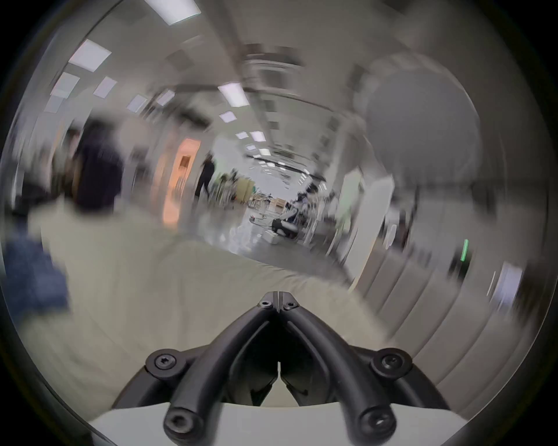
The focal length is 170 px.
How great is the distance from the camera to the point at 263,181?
20.041 ft

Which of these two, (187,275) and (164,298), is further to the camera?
(187,275)

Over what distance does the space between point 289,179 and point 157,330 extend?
6.050m

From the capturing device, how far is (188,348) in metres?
0.279

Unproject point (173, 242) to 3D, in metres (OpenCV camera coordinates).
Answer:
(-0.554, 0.103, 0.751)

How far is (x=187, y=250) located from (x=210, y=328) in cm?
50.4

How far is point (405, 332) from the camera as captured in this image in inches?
16.82

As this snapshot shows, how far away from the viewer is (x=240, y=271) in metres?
0.916

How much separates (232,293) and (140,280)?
1.225 feet

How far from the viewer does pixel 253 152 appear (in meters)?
6.105

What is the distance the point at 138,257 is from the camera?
1.505ft

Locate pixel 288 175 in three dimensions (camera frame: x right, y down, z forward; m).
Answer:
(0.339, -1.797, 5.982)

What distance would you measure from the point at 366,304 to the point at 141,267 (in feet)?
3.492

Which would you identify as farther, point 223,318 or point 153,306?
point 223,318

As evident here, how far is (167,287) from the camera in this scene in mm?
433

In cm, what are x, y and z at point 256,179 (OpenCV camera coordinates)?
(-88.8, -166.8, 614.4)

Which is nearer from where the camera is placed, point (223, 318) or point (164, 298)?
point (164, 298)

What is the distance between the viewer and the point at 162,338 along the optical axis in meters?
0.257

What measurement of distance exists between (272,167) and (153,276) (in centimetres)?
608.0

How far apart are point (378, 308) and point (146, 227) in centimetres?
127.9

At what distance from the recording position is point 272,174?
19.905ft

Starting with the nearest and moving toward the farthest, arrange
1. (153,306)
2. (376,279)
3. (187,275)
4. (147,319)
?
(147,319), (153,306), (187,275), (376,279)

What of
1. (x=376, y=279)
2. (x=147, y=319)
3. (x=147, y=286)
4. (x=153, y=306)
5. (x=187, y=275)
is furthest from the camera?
(x=376, y=279)
